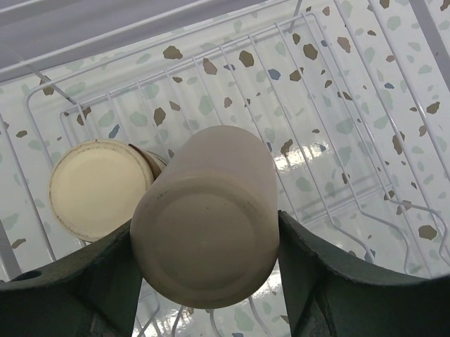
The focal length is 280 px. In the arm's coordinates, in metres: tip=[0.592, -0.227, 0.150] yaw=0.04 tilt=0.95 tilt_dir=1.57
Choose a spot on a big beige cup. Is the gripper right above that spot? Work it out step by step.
Big beige cup: pixel (205, 240)
Going straight down, the gripper lands at: (214, 215)
Error right in the image ≈ -0.004 m
Error up in the image ≈ -0.008 m
Image right, in the arm's axes = (cos(yaw), sin(yaw)) = (cos(0.04), sin(0.04)) = (0.999, 0.040)
Image up, in the arm's axes = (-sin(yaw), cos(yaw)) = (-0.040, 0.999)
Move = error right * image right + error up * image up = -0.004 * (0.999, 0.040) + (-0.008) * (-0.040, 0.999) = (-0.004, -0.008) m
New position = tip + move = (0.592, -0.227) + (-0.004, -0.008) = (0.588, -0.235) m
Length of the move = sqrt((-0.004)^2 + (-0.008)^2) = 0.009 m
Lined up (within 0.02 m)? 0.009 < 0.02, so yes
